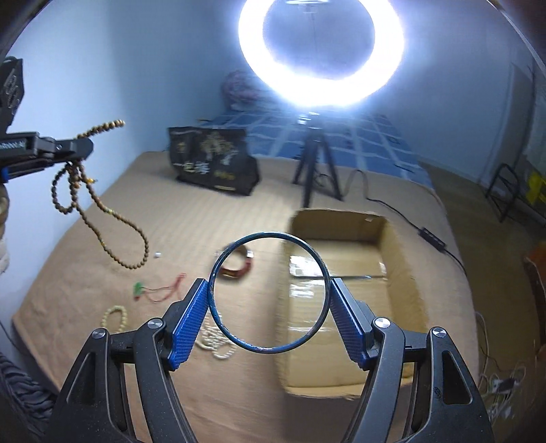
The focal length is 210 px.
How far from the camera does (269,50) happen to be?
260mm

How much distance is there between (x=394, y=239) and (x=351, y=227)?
0.261 feet

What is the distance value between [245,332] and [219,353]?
4.6 centimetres

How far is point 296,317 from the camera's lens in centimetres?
26.2

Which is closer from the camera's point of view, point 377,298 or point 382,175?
point 377,298

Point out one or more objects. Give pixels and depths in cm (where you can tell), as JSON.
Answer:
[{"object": "long strand", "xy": [102, 218]}, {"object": "blanket", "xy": [205, 218], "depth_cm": 41.4}, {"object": "tripod", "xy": [310, 165], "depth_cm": 36.8}, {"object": "box", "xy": [358, 289], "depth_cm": 28.5}, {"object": "blue bangle", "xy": [269, 293]}]

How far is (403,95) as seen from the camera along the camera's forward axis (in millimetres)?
1072

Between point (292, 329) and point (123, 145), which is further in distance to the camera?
point (123, 145)

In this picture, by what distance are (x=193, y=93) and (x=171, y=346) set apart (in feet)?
3.456

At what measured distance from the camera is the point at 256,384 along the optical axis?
201 mm

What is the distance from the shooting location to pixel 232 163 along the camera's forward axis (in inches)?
16.74

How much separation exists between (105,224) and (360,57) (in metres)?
0.627

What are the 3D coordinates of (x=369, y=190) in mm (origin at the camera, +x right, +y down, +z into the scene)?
(249, -90, 476)

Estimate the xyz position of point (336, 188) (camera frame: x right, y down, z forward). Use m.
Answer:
(0.149, -0.084, 0.436)

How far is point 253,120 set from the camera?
91.5 centimetres

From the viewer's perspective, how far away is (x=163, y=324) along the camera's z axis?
71 mm

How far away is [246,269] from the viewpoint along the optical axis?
31.6 cm

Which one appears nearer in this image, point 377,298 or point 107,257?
point 377,298
